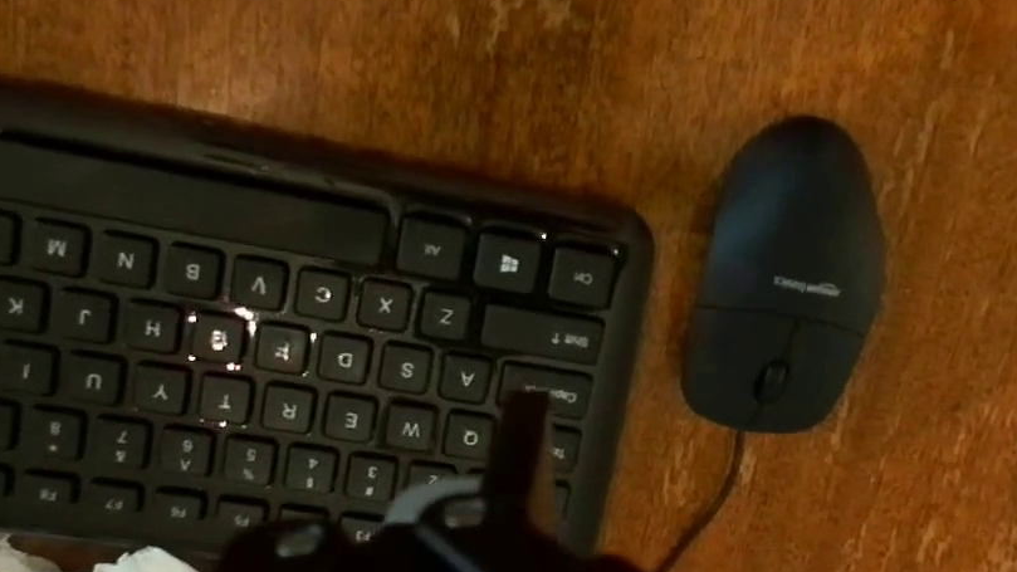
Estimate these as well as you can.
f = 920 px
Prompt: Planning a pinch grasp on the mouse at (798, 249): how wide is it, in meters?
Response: 0.060

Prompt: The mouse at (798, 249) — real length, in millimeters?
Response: 105

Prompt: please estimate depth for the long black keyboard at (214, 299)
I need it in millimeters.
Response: 278

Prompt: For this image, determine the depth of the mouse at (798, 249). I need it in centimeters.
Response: 28.7

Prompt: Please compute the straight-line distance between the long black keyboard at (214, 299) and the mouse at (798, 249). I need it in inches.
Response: 7.0

